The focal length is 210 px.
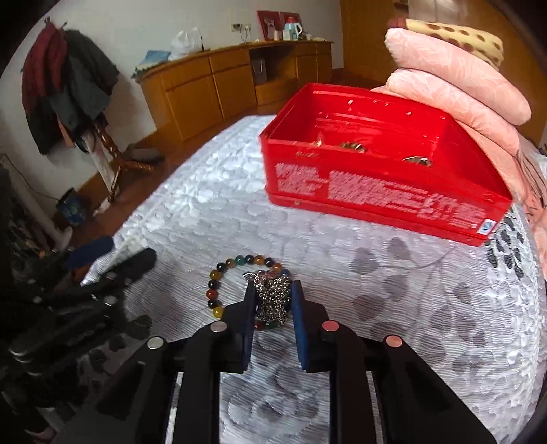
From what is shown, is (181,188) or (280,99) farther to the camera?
(280,99)

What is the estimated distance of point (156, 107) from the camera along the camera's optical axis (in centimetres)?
116.9

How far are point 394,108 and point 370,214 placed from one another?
23.1 centimetres

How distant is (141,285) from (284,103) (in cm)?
190.3

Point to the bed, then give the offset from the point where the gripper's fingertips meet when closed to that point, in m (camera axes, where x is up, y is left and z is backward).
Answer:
(205,191), offset (0.082, 0.076, -0.094)

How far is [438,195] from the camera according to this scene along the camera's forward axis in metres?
0.12

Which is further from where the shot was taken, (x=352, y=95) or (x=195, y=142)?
(x=195, y=142)

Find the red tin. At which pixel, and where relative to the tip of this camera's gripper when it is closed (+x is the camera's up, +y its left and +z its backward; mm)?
[382,191], offset (68, -83, -15)

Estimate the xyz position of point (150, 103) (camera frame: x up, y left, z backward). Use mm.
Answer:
(1003, 953, -1197)

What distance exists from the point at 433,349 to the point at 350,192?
139 millimetres

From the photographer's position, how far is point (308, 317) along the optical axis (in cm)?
8.5

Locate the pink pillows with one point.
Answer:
[461, 79]

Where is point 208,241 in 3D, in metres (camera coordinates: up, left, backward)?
(-0.008, 0.057, -0.180)

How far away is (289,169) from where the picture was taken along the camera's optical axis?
160mm

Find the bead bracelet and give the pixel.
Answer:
[219, 290]

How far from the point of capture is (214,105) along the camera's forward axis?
4.273ft

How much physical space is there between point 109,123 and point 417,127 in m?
1.83

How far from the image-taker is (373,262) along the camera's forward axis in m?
0.15

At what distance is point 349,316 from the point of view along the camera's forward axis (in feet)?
0.42

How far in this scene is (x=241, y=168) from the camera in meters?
0.24

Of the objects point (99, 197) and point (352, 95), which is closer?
point (352, 95)
